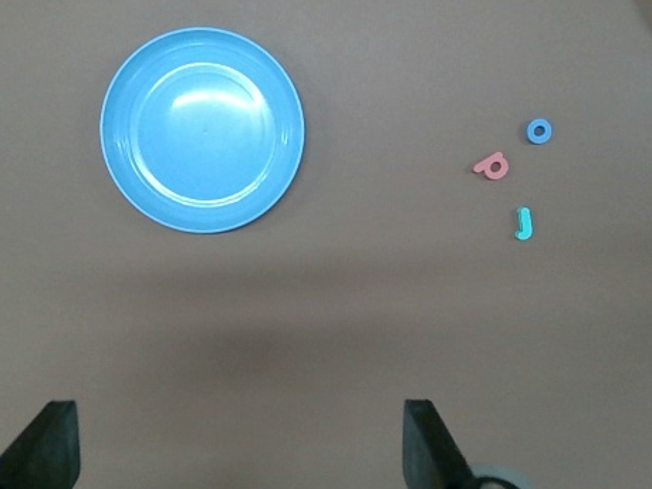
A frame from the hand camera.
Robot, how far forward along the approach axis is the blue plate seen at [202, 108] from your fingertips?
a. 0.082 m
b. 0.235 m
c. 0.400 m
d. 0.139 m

c

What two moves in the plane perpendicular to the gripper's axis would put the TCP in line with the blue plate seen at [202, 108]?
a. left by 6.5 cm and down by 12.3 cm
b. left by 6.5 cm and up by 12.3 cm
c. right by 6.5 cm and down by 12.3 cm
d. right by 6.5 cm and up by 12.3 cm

b

